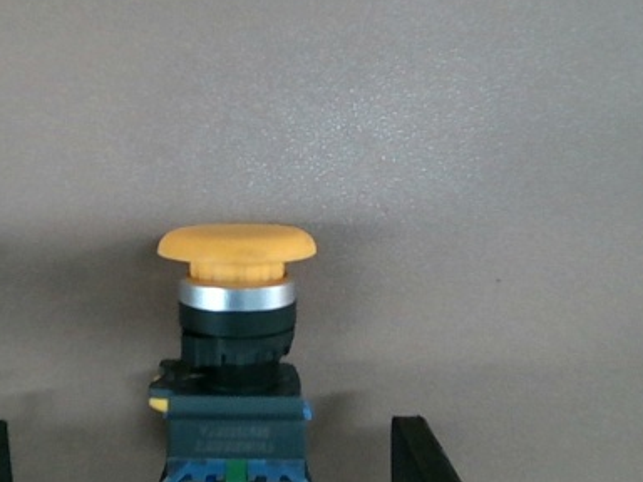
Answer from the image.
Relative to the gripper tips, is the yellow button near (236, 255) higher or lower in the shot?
higher
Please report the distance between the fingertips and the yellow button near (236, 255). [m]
0.046 metres
